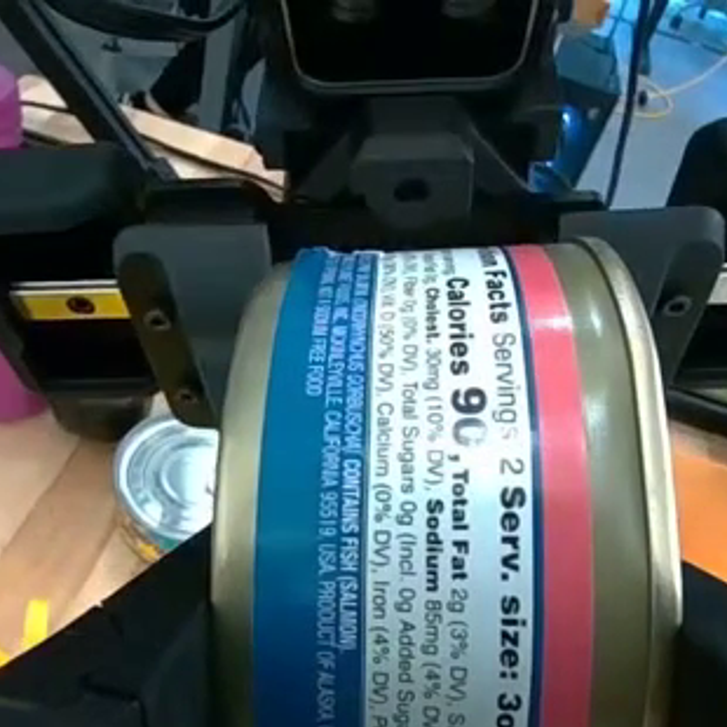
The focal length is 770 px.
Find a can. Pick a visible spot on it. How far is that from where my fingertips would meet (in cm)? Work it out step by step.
Where the fingertips would meet: at (417, 546), depth ≈ 10.9 cm
Can: at (449, 549), depth ≈ 7.1 cm
Ahead = object depth − fingertip depth = 7.1 − 10.9 = -3.8 cm
Right of the fingertips ≈ -0.1 cm
Down from the fingertips ≈ -0.6 cm
Straight-line distance = √(ahead² + right² + down²) = √((-3.8)² + (-0.1)² + (-0.6)²) = 3.8 cm
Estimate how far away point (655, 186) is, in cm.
283.6
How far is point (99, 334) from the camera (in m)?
0.177
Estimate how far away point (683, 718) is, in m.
0.070
